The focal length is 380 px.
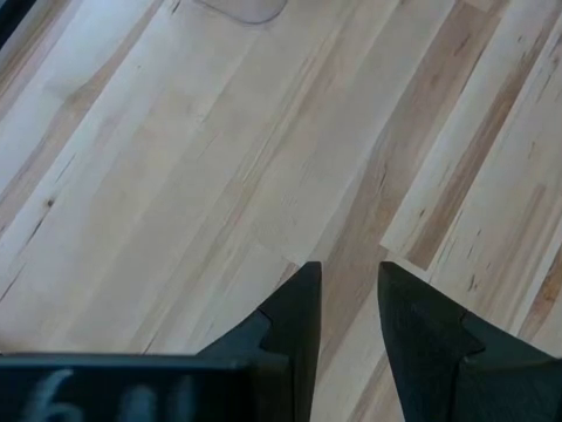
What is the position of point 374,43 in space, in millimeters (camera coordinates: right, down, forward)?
(82, -146, 325)

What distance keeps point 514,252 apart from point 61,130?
0.39 meters

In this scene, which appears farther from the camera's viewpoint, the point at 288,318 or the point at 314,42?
the point at 314,42

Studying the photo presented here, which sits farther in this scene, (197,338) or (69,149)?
(69,149)

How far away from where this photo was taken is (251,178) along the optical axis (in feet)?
1.04

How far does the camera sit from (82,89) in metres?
0.34

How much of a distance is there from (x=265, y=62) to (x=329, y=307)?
213 mm

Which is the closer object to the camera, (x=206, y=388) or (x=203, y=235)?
(x=206, y=388)

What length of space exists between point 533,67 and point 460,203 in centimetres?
14.1

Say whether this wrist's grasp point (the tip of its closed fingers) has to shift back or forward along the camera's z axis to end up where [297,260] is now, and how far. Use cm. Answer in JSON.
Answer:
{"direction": "forward", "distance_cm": 19.7}

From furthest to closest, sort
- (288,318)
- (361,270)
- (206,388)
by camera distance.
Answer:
(361,270) > (288,318) > (206,388)

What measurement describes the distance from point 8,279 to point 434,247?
34.2 cm

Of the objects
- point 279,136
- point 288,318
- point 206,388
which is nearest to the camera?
point 206,388

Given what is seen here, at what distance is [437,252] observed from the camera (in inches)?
11.68

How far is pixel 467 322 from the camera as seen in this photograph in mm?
67

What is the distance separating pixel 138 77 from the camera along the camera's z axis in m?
0.34

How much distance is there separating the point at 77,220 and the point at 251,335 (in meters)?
0.30

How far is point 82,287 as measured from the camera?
316mm

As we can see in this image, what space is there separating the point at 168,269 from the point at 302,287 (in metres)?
0.25

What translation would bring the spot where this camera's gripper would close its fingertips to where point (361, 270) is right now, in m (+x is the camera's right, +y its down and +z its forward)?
(0.043, 0.028, 0.192)

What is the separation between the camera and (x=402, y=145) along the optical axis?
0.31 metres

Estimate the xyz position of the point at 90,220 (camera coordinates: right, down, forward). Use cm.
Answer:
(-15.3, 0.8, 32.3)

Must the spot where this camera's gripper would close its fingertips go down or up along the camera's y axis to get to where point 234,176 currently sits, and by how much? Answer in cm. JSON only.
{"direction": "up", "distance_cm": 4.8}

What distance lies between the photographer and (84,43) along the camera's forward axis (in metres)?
0.34

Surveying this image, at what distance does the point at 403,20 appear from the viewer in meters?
0.33

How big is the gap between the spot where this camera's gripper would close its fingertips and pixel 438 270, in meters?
0.22

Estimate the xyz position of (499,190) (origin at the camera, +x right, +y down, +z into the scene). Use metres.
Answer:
(0.182, -0.017, 0.299)
